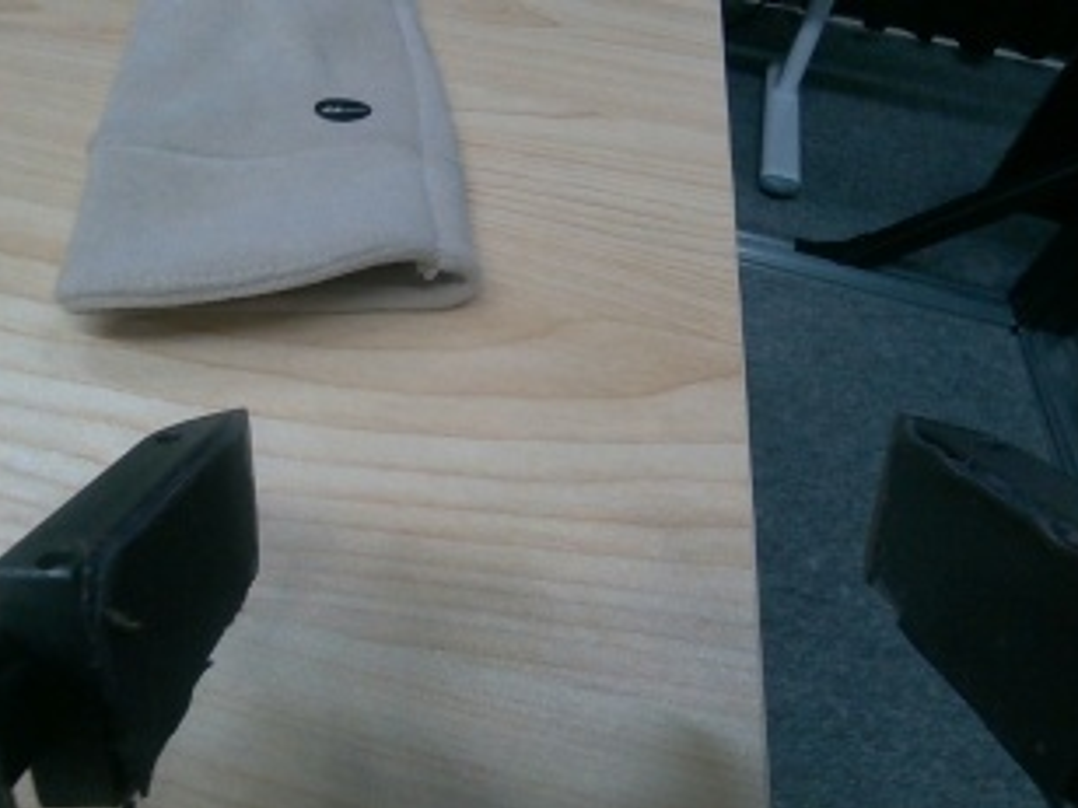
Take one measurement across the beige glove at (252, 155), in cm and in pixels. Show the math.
Physical span ≈ 8.7 cm
Endpoints: (92, 155), (456, 155)
Apparent span = 456 - 92 = 364 px
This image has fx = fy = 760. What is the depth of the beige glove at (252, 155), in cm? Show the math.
Depth = focal length · physical span / apparent span = 760 · 8.7 / 364 = 18.2 cm
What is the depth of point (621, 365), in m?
0.166
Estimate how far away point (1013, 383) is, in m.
1.107
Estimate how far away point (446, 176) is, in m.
0.189
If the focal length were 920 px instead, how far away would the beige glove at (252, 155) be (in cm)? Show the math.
Depth = focal length · physical span / apparent span = 920 · 8.7 / 364 = 22.0 cm
